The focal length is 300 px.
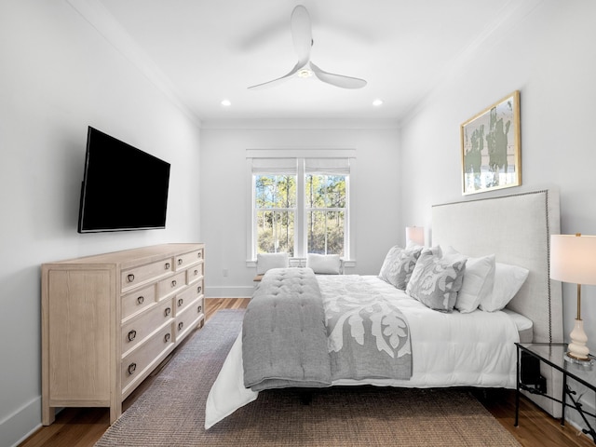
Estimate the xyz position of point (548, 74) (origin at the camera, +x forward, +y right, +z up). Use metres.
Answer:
(2.01, 1.67, 0.99)

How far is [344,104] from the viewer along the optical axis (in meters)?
4.20

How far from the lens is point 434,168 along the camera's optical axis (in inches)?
145

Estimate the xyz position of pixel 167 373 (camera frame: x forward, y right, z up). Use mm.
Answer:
(2457, -1067, -1227)

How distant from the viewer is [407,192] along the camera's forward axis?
180 inches

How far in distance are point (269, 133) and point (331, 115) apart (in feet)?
3.32

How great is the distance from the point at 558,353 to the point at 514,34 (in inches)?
90.0

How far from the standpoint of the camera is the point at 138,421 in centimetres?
186

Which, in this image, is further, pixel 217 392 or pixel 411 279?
pixel 411 279

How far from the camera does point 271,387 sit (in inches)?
72.2

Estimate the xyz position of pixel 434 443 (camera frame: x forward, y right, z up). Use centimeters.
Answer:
(167, 76, -122)

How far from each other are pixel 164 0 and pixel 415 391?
3401 millimetres

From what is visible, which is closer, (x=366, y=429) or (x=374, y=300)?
(x=366, y=429)

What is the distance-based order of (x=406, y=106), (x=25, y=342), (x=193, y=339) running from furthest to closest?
(x=406, y=106), (x=193, y=339), (x=25, y=342)

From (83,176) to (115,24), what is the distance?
1.34 m

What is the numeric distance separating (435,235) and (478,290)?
4.80 ft

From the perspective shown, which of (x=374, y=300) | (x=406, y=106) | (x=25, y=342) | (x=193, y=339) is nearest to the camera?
(x=25, y=342)

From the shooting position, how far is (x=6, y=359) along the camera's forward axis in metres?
1.64

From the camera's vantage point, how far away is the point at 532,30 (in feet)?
7.06

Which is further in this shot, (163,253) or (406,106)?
(406,106)

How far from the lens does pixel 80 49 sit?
222 cm

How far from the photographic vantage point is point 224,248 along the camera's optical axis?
4.85 m

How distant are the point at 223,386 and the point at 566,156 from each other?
2568mm
